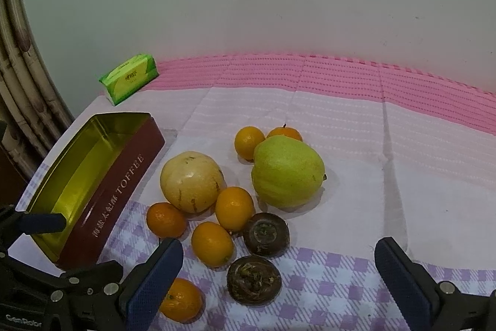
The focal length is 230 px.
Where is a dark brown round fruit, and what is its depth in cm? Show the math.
Location: (266, 236)
Endpoints: (242, 234), (289, 234)
Apparent size = 289 - 242 = 47 px
True size: about 3.9 cm
Depth = focal length * true size / apparent size = 230 * 3.9 / 47 = 19.1 cm
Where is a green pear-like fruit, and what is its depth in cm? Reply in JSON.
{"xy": [287, 171], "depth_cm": 17.8}
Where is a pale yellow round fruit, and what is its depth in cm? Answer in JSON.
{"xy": [192, 181], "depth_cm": 19.3}
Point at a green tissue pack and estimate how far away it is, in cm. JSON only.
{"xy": [120, 82], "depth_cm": 38.1}
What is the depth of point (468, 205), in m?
0.195
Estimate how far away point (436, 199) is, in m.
0.205
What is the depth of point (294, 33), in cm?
39.8
